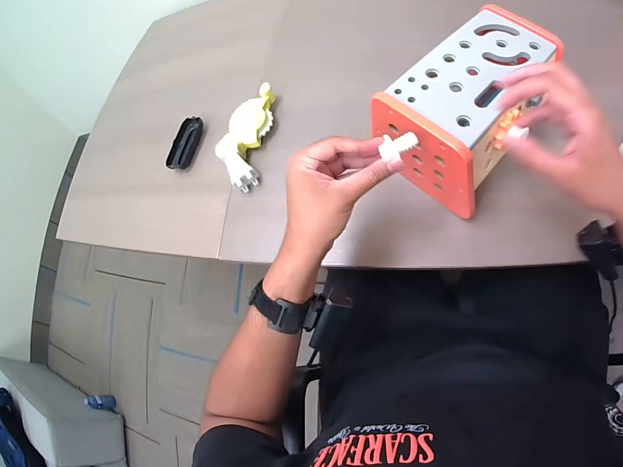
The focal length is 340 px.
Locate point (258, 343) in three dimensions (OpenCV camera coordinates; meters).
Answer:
(-0.060, 0.117, 0.349)

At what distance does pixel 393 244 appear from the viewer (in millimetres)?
462

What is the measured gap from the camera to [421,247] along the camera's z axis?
17.57 inches

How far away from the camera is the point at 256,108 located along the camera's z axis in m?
0.57

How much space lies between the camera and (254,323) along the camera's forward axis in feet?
1.15

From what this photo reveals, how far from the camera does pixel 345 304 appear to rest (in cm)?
36.0

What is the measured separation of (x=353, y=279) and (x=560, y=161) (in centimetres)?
36.2

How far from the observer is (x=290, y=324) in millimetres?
343

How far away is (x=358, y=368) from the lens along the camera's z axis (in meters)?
0.45

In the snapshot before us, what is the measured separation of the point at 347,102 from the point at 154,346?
1361mm

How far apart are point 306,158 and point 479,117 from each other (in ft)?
0.61

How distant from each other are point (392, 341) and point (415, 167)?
241 mm

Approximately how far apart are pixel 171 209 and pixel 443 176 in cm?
48.9

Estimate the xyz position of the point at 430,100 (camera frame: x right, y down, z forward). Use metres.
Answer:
(0.127, -0.147, 0.337)

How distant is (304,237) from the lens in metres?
0.32

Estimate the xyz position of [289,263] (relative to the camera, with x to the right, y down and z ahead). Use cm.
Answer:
(-2.2, 2.9, 33.1)

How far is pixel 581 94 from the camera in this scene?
181 mm
